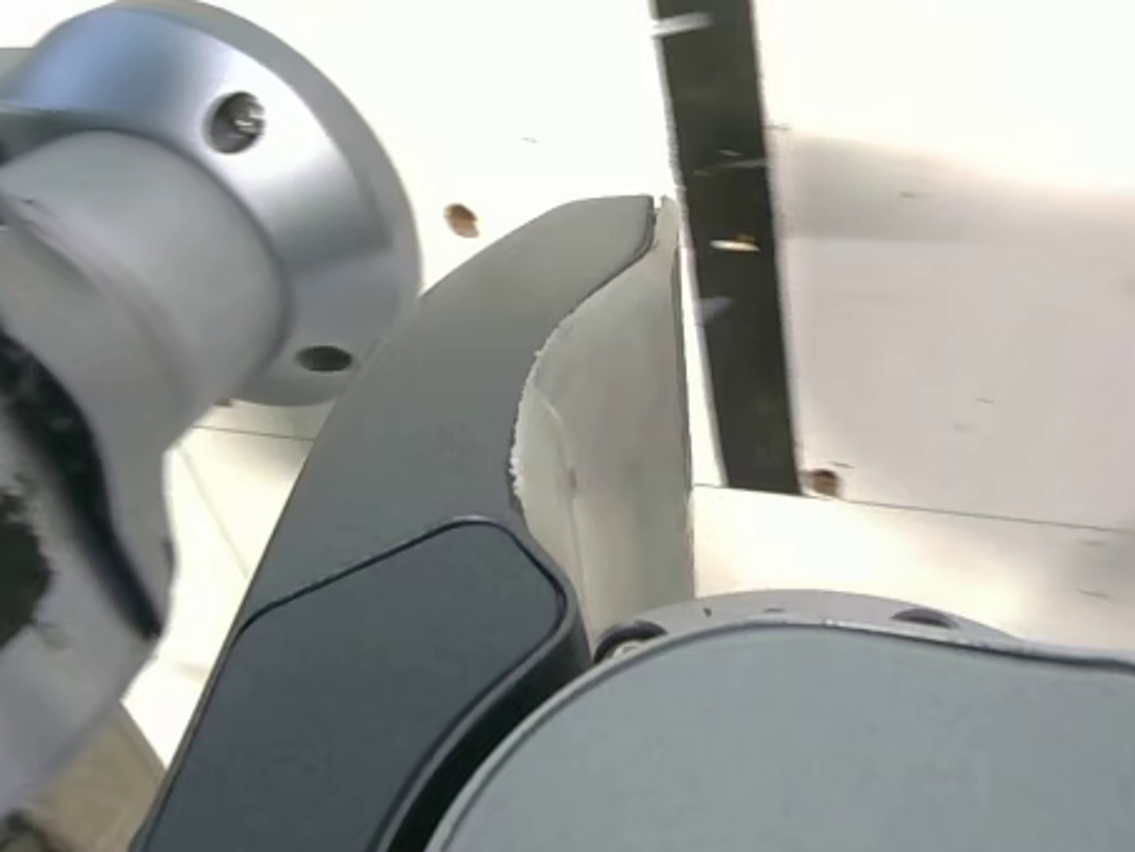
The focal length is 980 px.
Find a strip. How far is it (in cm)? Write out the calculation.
Pixel: (712, 124)
Edges: (674, 161), (768, 152)
Size in the image = sqrt((768 - 674)**2 + (161 - 152)**2) = 94 px
Physical size ~ 1.9 cm
Distance = focal length * physical size / size in the image = 980 * 1.9 / 94 = 19.8 cm
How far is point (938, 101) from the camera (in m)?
0.18
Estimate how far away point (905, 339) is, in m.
0.21
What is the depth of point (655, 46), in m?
0.19
